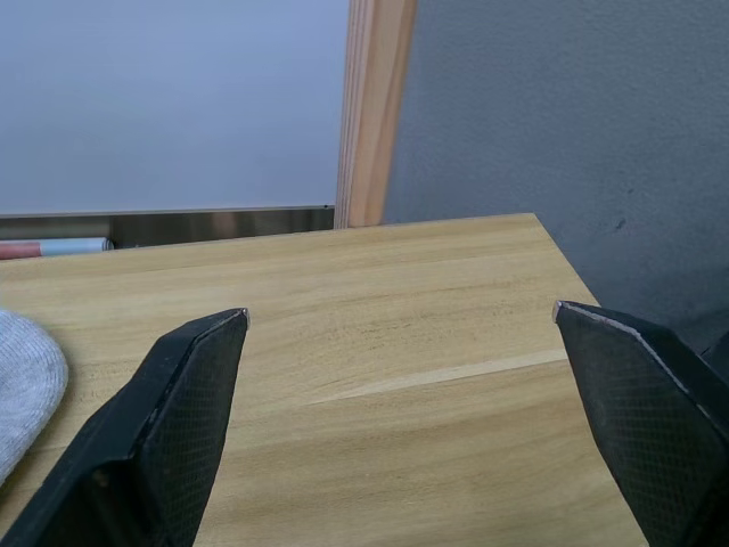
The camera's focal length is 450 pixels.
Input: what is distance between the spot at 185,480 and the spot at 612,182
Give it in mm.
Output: 621 mm
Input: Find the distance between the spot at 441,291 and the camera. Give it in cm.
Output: 23.2 cm
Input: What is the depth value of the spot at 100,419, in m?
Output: 0.062 m
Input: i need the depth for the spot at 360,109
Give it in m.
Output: 0.321 m
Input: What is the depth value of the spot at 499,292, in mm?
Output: 235 mm
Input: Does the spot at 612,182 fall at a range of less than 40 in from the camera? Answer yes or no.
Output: yes
